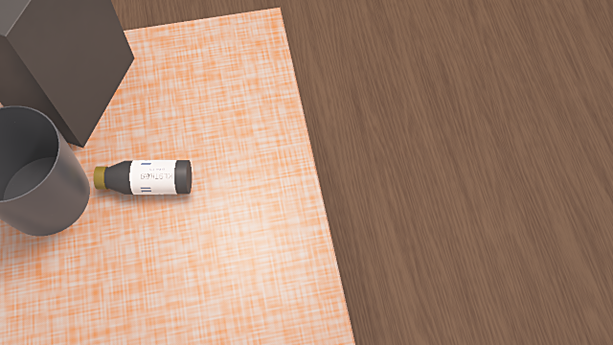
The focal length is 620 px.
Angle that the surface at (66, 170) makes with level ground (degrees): 89
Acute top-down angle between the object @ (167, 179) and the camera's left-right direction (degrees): 1
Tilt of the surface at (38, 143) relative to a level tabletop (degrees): 87
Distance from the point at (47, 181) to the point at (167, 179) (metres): 0.145
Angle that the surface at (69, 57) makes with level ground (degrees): 90
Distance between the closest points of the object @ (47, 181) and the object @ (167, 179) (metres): 0.012
